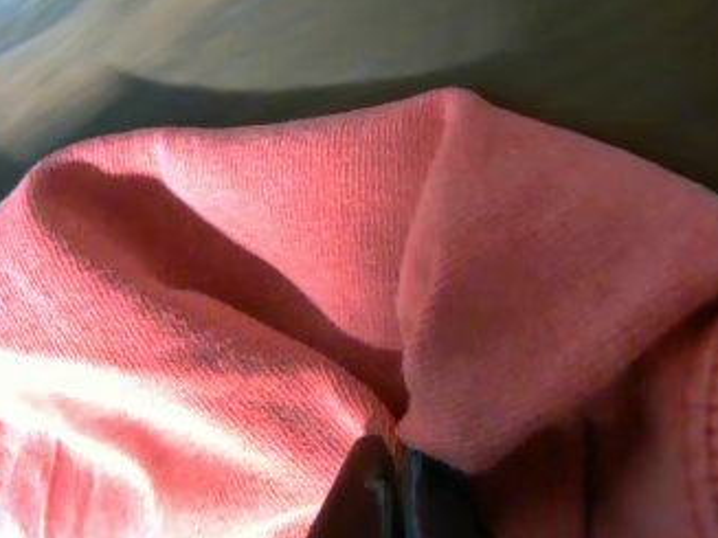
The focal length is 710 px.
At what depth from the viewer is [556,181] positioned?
8.3 cm

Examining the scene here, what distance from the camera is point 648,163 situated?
0.08 m

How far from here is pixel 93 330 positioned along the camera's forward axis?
0.395 feet

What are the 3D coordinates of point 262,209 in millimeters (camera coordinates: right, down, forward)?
(-14, -9, 108)

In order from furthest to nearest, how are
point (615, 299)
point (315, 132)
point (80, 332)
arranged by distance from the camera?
point (80, 332) > point (315, 132) > point (615, 299)

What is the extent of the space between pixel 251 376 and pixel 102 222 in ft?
0.12

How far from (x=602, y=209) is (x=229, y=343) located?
0.199 feet

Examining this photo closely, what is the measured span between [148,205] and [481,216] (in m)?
0.06

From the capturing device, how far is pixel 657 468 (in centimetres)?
7.5

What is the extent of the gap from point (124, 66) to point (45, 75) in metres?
0.02

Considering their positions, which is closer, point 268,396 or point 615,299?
point 615,299

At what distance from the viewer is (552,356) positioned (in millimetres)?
80

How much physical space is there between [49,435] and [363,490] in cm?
9.8

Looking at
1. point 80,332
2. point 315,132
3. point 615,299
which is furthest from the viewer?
point 80,332

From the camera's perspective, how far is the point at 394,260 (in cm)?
9.9

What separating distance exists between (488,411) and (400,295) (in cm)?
2.2

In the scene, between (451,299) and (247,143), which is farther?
(247,143)

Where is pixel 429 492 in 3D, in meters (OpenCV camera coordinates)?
(0.008, 0.024, 0.078)

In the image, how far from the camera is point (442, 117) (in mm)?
91

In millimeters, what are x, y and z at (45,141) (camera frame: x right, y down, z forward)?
(-58, -24, 134)

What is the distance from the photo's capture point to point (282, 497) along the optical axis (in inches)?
4.61

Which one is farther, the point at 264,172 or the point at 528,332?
the point at 264,172

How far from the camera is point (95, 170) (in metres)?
0.12
